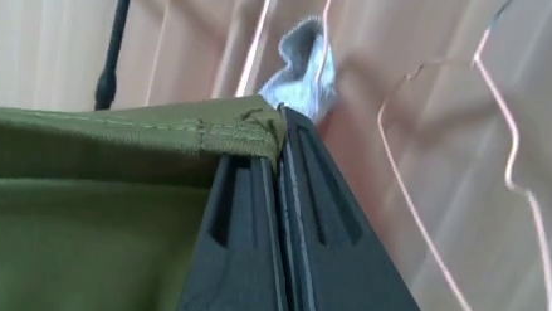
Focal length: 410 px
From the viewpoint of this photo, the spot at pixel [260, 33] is 58.6 centimetres away.
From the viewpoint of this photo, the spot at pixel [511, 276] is 50.9 centimetres away.
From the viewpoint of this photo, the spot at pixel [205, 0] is 61.2 centimetres away.
